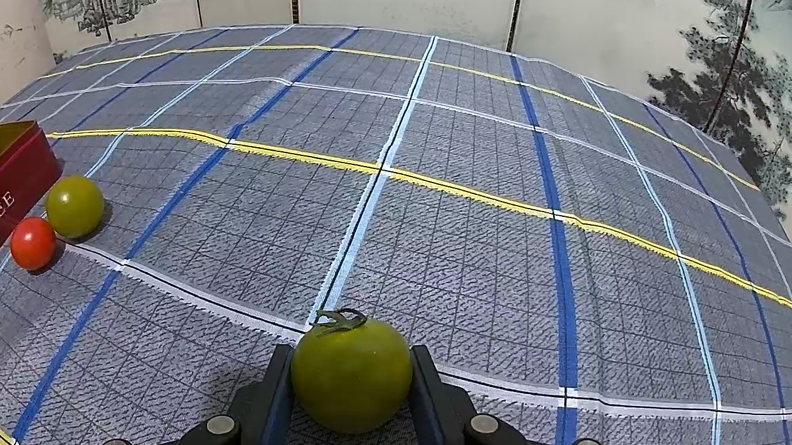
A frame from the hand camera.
- Suppose the small red tomato at <41, 246> and the green tomato at <349, 366> switched positions. On which side of the green tomato at <349, 366> would the small red tomato at <41, 246> then be, left or right?
= right
- Drawing a vertical divider line midway between the green tomato at <349, 366> and the small red tomato at <41, 246>, which side of it is the small red tomato at <41, 246> on, right or left?
= left
- To stretch a string straight from the camera to one object, which needs the shorter string, the small red tomato at <41, 246> or the green tomato at <349, 366>?
= the green tomato
